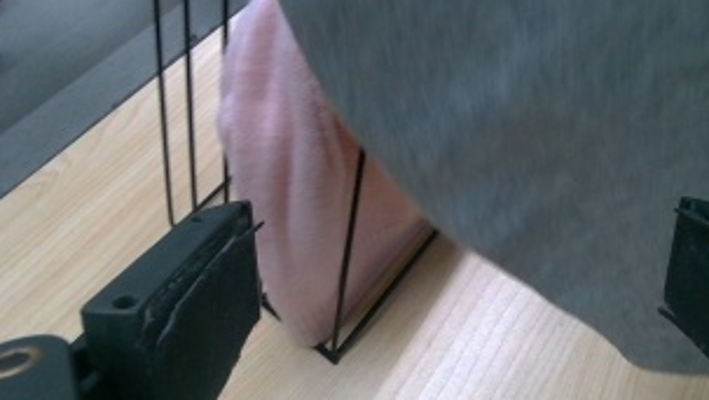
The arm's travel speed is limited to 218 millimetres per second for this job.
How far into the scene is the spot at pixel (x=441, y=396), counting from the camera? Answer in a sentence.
It's roughly 0.276 metres from the lens.
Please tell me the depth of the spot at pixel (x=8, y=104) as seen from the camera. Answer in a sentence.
The depth is 1.497 metres.
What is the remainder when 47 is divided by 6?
The remainder is 5.
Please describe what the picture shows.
A black gripper is positioned above a light wooden surface, with a grey fabric in the foreground and a pink fabric inside a black wire frame.
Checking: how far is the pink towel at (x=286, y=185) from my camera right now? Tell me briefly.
Around 0.207 metres.
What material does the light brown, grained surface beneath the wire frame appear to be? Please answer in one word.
Wood
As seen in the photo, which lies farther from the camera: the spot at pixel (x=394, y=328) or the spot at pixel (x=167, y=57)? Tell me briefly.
The spot at pixel (x=167, y=57), by depth.
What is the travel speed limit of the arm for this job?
218 millimetres per second
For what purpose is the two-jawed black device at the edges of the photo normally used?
Gripping and holding objects
